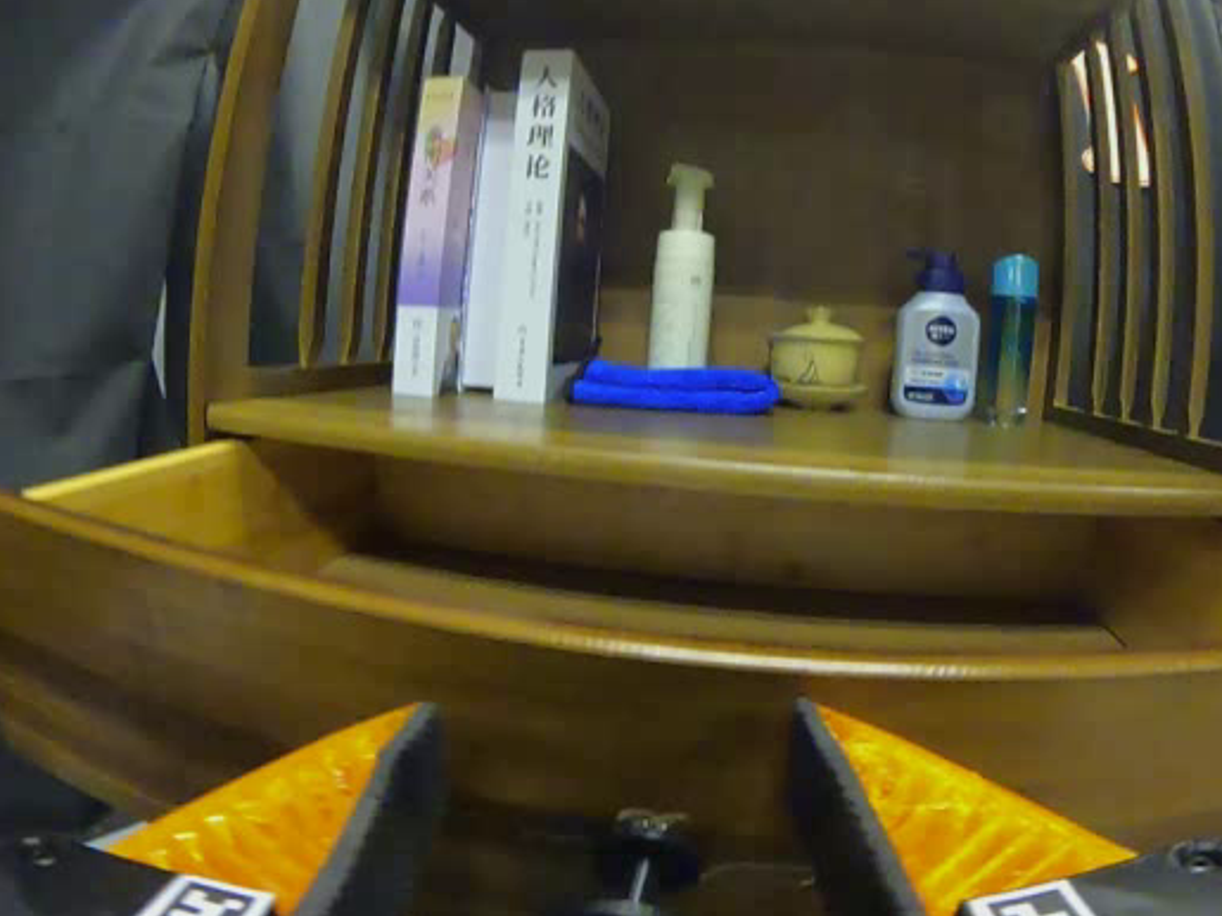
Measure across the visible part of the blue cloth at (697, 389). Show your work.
Real size ≈ 13.3 cm
Edges: (573, 383), (777, 394)
Size in the image = √((777 - 573)² + (394 - 383)²) = 204 px
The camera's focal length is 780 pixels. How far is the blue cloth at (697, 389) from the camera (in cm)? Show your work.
Distance = focal length · real size / size in the image = 780 · 13.3 / 204 = 50.9 cm
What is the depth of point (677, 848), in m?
0.154
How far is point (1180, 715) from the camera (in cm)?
13.8
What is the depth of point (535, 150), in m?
0.480
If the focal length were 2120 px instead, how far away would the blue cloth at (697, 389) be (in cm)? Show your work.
Distance = focal length · real size / size in the image = 2120 · 13.3 / 204 = 138.2 cm
